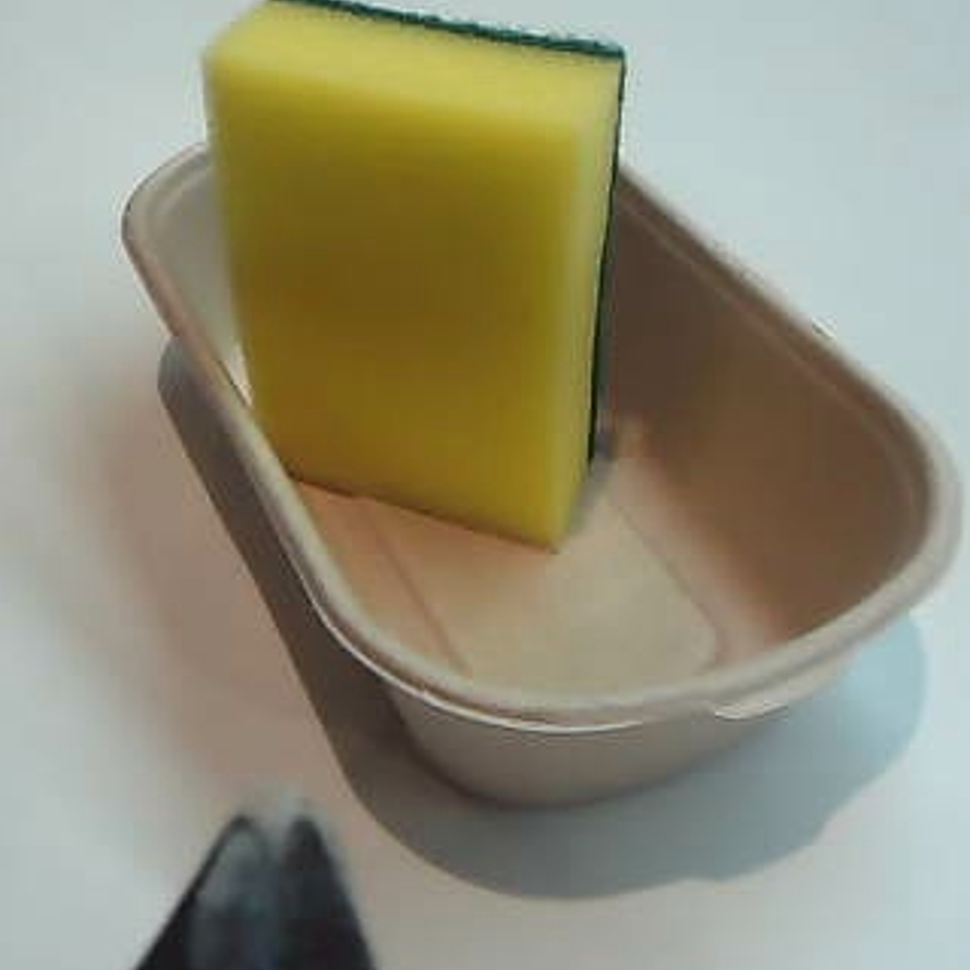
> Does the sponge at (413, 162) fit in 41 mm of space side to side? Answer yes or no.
No
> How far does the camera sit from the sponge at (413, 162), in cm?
About 23.6 cm from the camera.
